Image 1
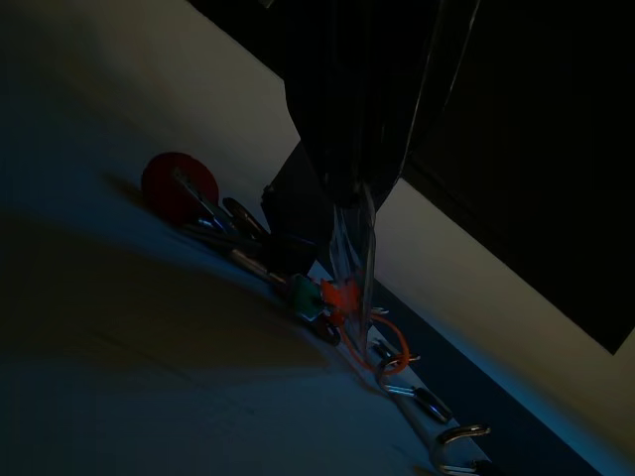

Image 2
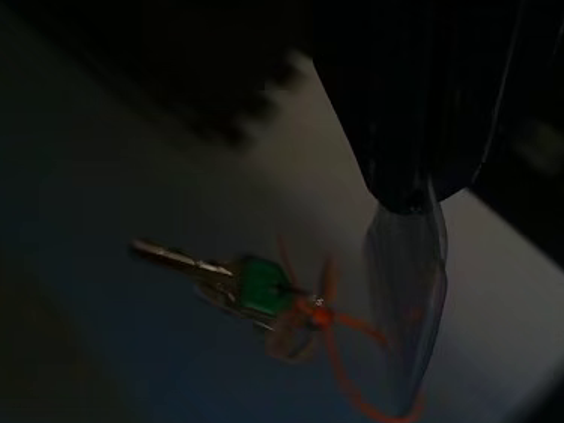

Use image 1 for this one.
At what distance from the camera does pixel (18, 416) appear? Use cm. 8.9 cm
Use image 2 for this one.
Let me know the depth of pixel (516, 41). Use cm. 6.8 cm
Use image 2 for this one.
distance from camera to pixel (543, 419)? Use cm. 74.7 cm
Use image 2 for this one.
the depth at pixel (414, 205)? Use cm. 9.5 cm
